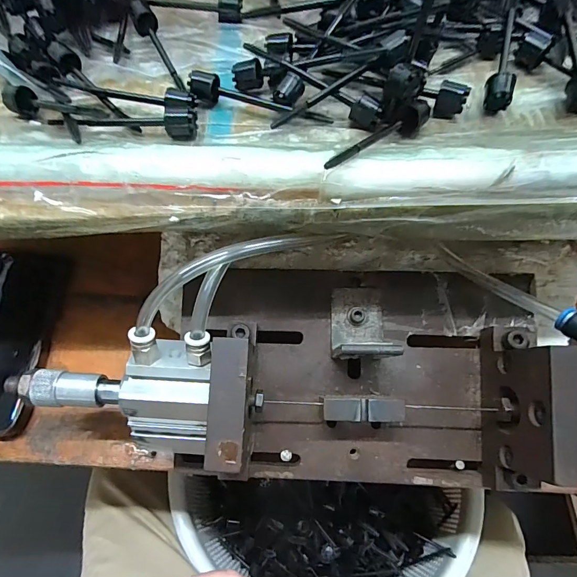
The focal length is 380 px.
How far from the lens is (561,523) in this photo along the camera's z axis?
79.9cm

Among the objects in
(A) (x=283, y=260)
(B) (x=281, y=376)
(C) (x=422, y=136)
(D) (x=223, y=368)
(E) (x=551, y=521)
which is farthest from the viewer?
(E) (x=551, y=521)

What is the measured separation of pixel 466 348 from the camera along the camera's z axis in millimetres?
273

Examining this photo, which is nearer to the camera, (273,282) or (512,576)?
(273,282)

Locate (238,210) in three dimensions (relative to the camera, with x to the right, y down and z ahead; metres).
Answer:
(-0.027, -0.039, 0.209)

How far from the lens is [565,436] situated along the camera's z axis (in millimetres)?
192

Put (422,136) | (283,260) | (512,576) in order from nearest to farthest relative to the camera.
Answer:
(422,136) → (283,260) → (512,576)

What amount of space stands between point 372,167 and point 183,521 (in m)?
0.409

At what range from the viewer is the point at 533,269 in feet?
0.995

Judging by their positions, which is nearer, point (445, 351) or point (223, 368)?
point (223, 368)

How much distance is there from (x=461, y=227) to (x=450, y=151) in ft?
0.125

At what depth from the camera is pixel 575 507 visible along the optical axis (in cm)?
73.1

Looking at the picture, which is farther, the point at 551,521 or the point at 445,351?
the point at 551,521

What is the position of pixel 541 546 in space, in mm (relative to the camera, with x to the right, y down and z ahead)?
(558, 574, 816)

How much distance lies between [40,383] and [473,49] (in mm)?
344

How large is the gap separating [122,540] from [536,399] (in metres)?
0.404

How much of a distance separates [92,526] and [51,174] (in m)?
0.383

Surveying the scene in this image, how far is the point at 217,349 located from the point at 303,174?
0.325 ft

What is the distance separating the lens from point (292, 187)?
0.676 feet

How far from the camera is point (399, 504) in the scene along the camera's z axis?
16.60 inches

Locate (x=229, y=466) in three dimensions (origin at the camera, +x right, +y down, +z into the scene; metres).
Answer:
(-0.031, 0.092, 0.186)

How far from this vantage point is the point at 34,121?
24.1 cm

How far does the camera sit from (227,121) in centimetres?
24.6
